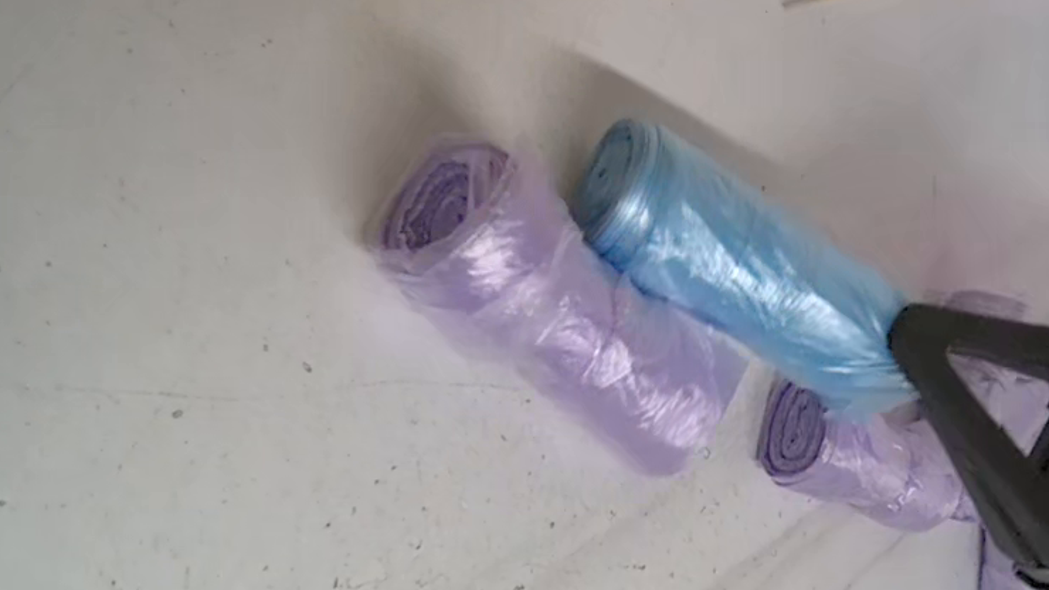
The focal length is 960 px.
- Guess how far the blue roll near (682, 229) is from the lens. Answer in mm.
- Approximately 240 millimeters.
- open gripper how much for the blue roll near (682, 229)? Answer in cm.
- roughly 3.5 centimeters
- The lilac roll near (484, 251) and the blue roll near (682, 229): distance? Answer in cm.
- ~5.9 centimeters
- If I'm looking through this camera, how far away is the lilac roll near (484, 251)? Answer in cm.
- Depth: 20.1 centimeters.
